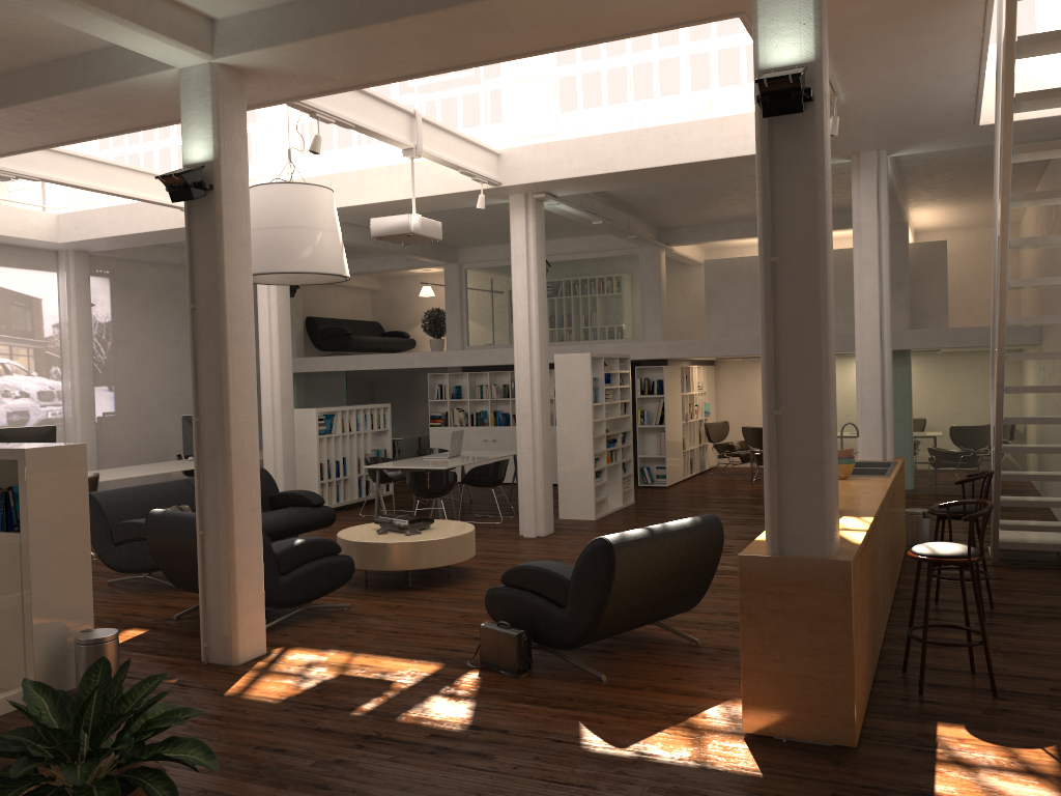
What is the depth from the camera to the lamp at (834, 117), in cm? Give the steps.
Opposite edges: (835, 97), (832, 136)
True span across the line of sight ~ 37.8 cm
Apparent span = sqrt((835 - 832)**2 + (136 - 97)**2) = 39 px
Focal length ~ 920 px
Depth = focal length * true span / apparent span = 920 * 37.8 / 39 = 891.7 cm
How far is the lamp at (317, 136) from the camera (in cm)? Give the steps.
Opposite edges: (319, 119), (310, 153)
True span across the line of sight ~ 34.7 cm
Apparent span = sqrt((319 - 310)**2 + (153 - 119)**2) = 35 px
Depth = focal length * true span / apparent span = 920 * 34.7 / 35 = 912.1 cm
